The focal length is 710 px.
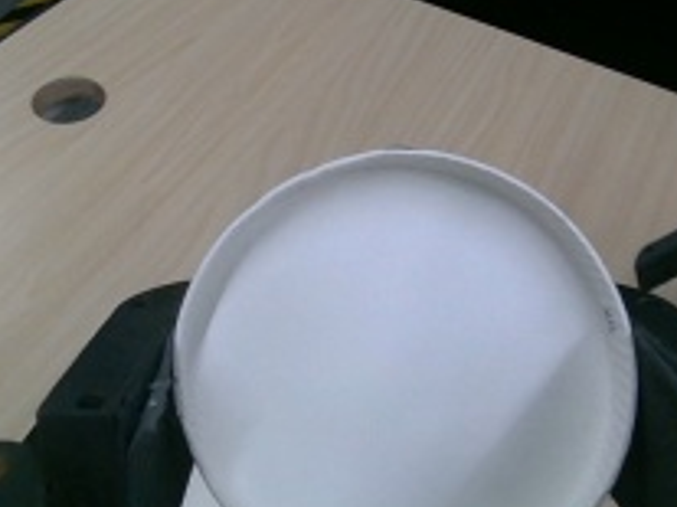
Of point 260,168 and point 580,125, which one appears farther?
point 580,125

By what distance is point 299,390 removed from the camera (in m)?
0.084

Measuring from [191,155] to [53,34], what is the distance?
0.546ft

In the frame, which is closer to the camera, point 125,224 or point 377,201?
point 377,201

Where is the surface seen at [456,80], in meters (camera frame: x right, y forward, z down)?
(0.085, 0.527, -0.126)

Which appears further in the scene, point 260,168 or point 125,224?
point 260,168

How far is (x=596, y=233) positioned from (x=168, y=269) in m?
0.259

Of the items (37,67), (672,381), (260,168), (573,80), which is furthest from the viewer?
(573,80)

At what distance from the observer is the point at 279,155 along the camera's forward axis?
465 mm

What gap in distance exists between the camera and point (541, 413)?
3.27 inches

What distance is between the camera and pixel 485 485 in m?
0.081

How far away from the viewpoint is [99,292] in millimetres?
386

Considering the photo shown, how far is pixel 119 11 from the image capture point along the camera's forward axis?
549 mm

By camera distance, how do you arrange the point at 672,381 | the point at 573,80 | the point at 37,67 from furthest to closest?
1. the point at 573,80
2. the point at 37,67
3. the point at 672,381

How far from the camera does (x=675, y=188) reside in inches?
18.60

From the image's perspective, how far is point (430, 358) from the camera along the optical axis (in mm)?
85

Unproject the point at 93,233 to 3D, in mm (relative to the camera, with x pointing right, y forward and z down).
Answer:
(-143, 412, -11)

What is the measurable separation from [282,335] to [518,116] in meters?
0.455

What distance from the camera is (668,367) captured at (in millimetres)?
79

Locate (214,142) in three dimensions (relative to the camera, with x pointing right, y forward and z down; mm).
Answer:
(-82, 467, -72)

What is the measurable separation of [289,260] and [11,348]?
321mm
